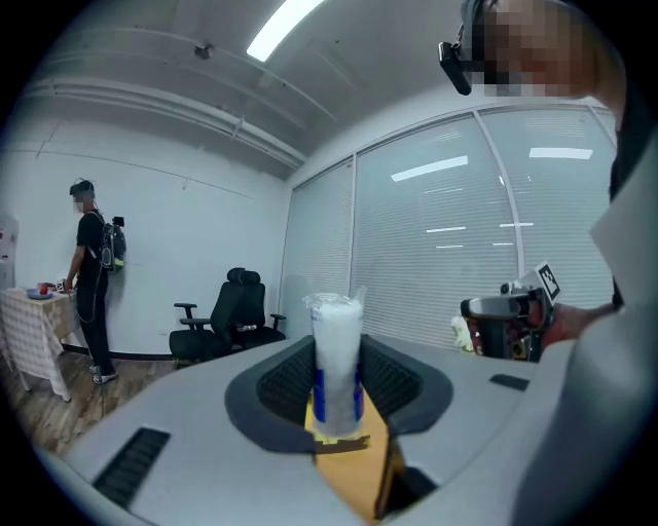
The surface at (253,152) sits 1.87 m from the camera.
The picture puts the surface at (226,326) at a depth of 1.17 m.
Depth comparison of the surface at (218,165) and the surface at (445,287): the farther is the surface at (218,165).
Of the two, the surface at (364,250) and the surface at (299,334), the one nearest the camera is the surface at (364,250).
